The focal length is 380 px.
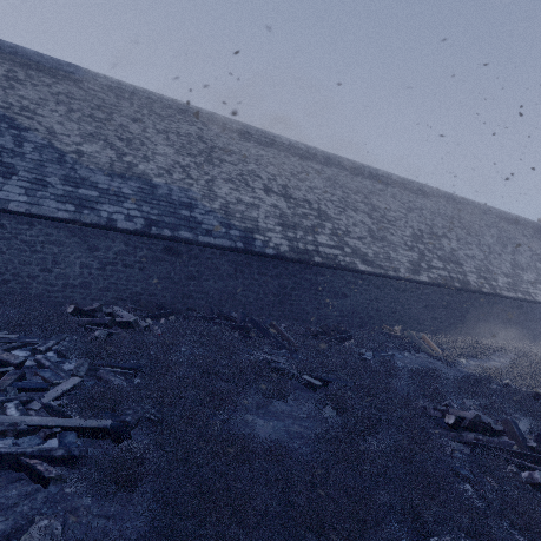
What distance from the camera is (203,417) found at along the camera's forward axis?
5658 mm

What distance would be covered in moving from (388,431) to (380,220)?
48.1 ft

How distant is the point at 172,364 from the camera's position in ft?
25.3

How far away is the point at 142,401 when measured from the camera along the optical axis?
5.83m

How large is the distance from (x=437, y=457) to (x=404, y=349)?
27.9ft

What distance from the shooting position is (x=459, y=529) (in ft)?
12.9

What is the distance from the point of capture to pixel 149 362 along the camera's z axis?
8.46m

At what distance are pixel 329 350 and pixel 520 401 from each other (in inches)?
200

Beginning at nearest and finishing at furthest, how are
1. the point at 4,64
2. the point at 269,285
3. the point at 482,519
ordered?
the point at 482,519, the point at 269,285, the point at 4,64

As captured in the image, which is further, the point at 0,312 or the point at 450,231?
the point at 450,231

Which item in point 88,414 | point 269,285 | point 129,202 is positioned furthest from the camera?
point 269,285

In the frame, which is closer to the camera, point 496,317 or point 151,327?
point 151,327

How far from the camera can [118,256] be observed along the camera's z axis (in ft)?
41.0

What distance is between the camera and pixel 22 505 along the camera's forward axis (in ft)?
12.8

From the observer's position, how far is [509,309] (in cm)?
1940

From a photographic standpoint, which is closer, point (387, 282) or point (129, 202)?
point (129, 202)

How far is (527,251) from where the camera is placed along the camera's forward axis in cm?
2392

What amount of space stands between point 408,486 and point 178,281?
10.3m

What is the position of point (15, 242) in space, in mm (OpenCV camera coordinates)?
(-7086, -749, 11584)

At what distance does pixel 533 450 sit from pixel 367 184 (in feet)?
58.0

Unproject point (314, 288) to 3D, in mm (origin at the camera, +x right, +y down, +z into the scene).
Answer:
(1815, 735, 15031)

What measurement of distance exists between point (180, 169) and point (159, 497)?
43.3 feet

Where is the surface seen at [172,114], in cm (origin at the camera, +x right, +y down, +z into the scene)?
(-426, -693, 1801)
